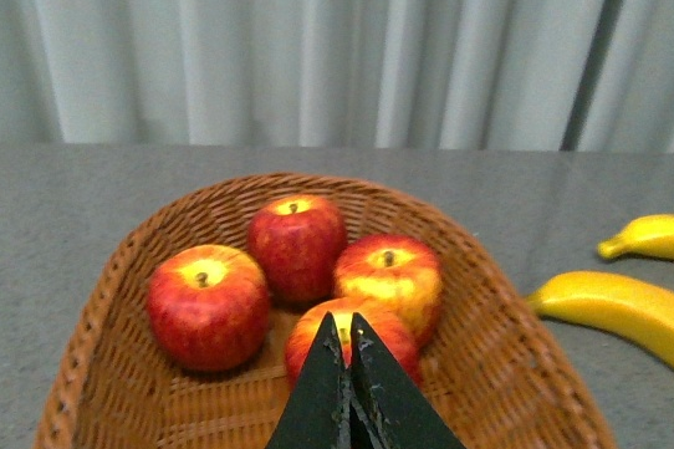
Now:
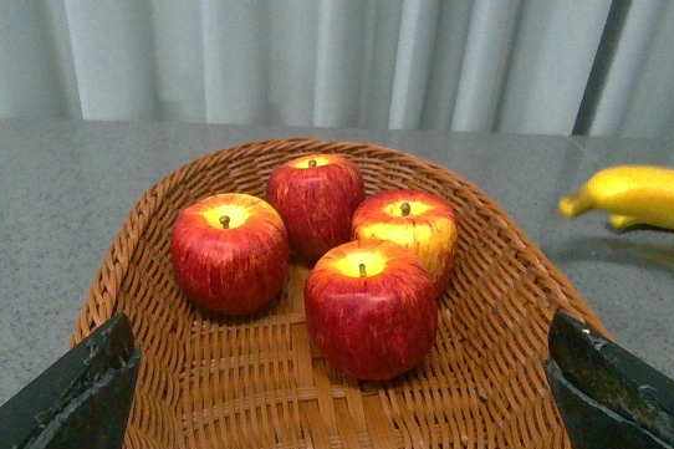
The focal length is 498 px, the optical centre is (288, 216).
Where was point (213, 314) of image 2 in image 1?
[193, 371]
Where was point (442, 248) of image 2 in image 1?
[425, 302]
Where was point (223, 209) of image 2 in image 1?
[200, 265]
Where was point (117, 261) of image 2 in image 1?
[90, 327]
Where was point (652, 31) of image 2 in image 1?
[639, 45]
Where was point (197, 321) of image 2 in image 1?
[176, 378]
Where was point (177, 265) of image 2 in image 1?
[153, 325]
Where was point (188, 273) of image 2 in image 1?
[165, 334]
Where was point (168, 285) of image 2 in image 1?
[145, 343]
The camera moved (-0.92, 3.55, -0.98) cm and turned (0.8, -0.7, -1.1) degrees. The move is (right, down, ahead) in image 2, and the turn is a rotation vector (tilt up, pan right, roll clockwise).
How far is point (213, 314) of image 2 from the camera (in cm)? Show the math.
In image 1: (193, 371)
Lens distortion: small
Corrected for the turn = (193, 371) rotated by (-0.8, 0.7, 1.1) degrees = (196, 376)
Disparity in y = 376 - 314 = 62 px
Pixels from centre = 376 - 216 = 160 px
Depth = (focal length * move down - pixels from centre * move ahead) / disparity = (498 * 3.55 - 160 * (-0.98)) / 62 = (1767.9 - (-156.8)) / 62 = 1924.7 / 62 = 31.0 cm
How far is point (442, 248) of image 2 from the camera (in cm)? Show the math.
In image 1: (425, 302)
Lens distortion: small
Corrected for the turn = (425, 302) rotated by (-0.8, 0.7, 1.1) degrees = (430, 312)
Disparity in y = 312 - 248 = 64 px
Pixels from centre = 312 - 216 = 96 px
Depth = (focal length * move down - pixels from centre * move ahead) / disparity = (498 * 3.55 - 96 * (-0.98)) / 64 = (1767.9 - (-94.08)) / 64 = 1861.98 / 64 = 29.1 cm
